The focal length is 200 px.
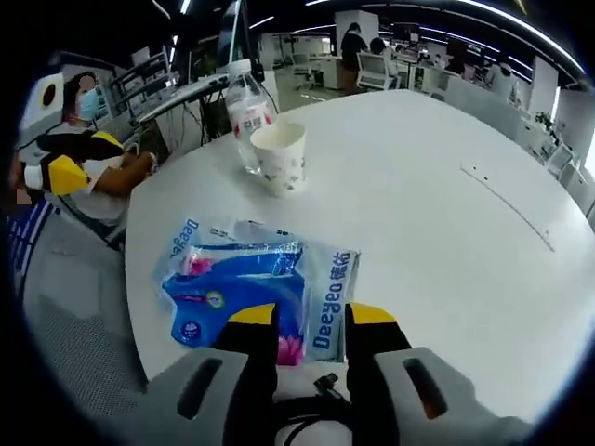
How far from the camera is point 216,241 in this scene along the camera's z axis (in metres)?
0.201

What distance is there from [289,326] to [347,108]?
549mm

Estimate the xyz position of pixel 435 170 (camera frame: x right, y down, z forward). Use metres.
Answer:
(0.222, -0.080, 0.277)

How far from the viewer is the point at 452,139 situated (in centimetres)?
35.9

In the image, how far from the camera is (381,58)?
1718 mm

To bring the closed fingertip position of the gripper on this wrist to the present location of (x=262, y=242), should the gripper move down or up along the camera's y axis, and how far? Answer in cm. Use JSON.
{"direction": "up", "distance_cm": 3.0}

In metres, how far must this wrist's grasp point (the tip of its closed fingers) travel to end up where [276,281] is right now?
0.036

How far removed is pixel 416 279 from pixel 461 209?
143 mm

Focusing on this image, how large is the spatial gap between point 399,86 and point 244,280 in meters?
3.133

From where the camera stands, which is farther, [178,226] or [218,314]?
[178,226]

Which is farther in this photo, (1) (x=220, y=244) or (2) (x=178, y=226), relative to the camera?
(2) (x=178, y=226)

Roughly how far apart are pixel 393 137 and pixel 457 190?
0.177 m

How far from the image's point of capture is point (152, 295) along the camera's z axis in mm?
168

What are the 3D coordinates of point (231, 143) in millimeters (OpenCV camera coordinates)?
(-161, -162, 388)

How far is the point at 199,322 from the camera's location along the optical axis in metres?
0.138

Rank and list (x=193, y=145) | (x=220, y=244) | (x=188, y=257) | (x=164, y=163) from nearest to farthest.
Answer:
1. (x=188, y=257)
2. (x=220, y=244)
3. (x=164, y=163)
4. (x=193, y=145)

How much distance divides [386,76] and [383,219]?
2648 millimetres

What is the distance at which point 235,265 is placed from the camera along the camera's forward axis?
168 millimetres

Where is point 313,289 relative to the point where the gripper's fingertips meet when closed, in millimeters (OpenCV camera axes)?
(-4, 7, 35)

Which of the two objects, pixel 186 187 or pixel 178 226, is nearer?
pixel 178 226

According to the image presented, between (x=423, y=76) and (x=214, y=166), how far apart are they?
5.672 metres

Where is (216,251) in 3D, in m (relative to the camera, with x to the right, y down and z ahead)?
(-0.093, 0.035, 0.187)

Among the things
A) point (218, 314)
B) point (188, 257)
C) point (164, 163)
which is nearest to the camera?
point (218, 314)

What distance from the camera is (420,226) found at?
20.6cm

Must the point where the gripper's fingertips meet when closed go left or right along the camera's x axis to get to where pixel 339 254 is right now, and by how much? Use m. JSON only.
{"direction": "right", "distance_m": 0.020}

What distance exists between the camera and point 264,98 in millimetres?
227

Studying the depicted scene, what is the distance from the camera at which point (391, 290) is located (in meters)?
0.162
